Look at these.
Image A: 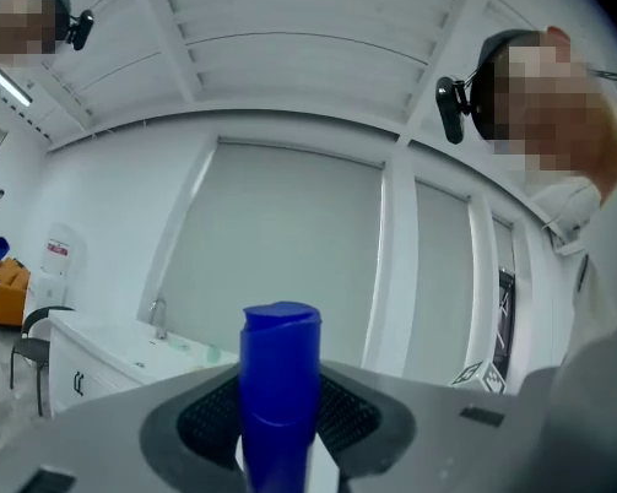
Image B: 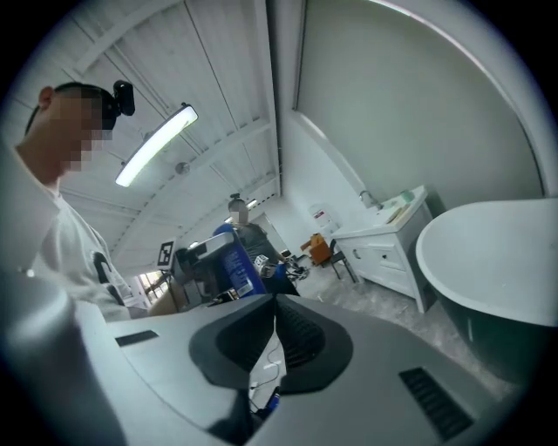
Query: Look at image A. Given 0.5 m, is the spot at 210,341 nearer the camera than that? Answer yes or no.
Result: No.
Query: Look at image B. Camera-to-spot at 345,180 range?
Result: 1.48 m.
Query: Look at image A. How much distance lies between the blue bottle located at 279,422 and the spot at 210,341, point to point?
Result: 1.30 m.
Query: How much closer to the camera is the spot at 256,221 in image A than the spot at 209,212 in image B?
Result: 2.19 m.
